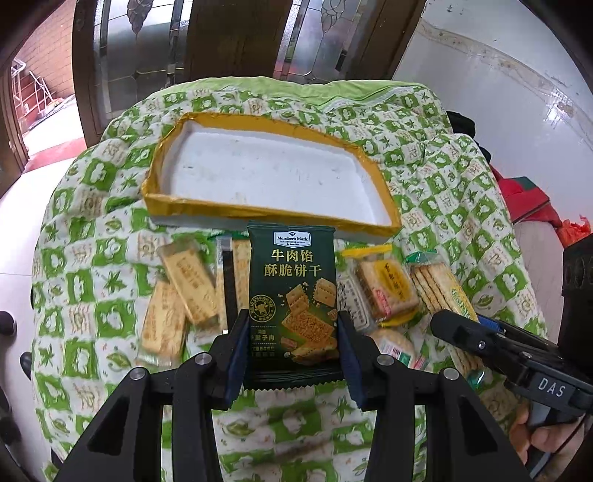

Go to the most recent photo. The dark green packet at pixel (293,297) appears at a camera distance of eleven centimetres.
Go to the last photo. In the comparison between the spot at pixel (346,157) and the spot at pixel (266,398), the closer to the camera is the spot at pixel (266,398).
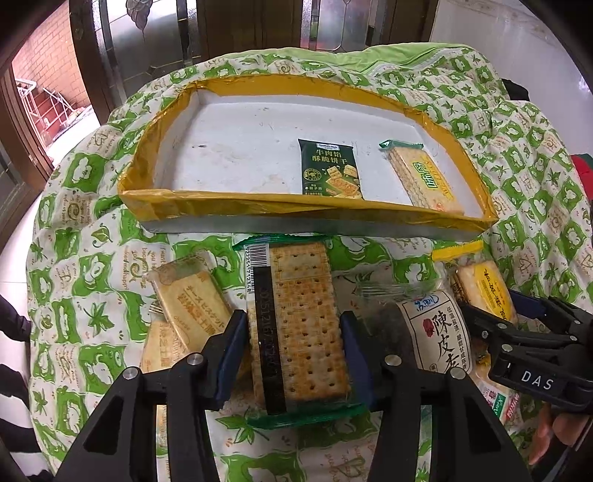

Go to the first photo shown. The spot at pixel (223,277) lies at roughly eighteen centimetres from the camera.
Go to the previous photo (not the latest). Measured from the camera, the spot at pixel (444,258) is twenty-nine centimetres away.
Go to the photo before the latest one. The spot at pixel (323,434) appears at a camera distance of fourteen centimetres.
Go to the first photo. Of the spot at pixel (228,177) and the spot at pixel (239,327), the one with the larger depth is the spot at pixel (228,177).
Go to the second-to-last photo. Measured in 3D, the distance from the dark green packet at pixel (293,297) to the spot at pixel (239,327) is three centimetres.
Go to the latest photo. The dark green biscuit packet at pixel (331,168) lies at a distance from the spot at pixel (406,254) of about nine centimetres.
